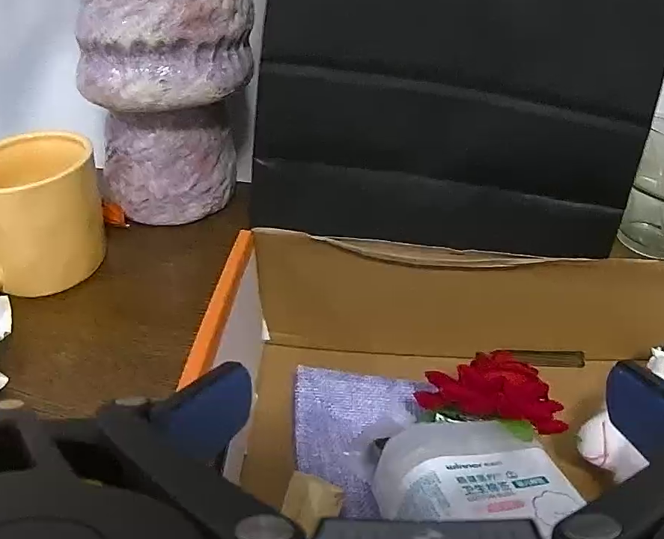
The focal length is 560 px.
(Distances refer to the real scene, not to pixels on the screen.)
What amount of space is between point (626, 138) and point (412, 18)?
158 mm

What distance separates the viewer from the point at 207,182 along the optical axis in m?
0.410

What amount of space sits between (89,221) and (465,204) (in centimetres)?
24.9

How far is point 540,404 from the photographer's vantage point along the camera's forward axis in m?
0.218

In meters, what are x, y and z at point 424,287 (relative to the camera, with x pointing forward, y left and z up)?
(0.283, -0.047, -0.009)

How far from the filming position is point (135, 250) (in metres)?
0.384

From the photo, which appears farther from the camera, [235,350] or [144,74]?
[144,74]

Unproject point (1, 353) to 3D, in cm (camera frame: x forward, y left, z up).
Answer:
(28.5, 19.6, -5.1)

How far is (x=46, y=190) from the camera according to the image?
30.0cm

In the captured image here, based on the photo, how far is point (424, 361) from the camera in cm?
30.4

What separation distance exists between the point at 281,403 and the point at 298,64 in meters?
0.201

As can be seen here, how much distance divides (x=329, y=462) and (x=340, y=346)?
0.091 metres

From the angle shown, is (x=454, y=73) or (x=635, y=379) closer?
(x=635, y=379)

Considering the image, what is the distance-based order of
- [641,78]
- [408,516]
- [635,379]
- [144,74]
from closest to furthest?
[635,379] → [408,516] → [641,78] → [144,74]

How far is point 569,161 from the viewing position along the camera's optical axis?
0.333 metres

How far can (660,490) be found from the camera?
0.205 ft

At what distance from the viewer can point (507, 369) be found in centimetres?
22.6

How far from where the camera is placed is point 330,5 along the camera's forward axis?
12.22 inches

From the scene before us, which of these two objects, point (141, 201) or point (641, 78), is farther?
point (141, 201)

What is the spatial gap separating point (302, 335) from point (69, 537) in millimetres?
248

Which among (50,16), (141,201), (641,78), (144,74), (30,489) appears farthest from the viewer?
(50,16)

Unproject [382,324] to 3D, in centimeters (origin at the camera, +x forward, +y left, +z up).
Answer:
(29.7, -2.6, -2.9)
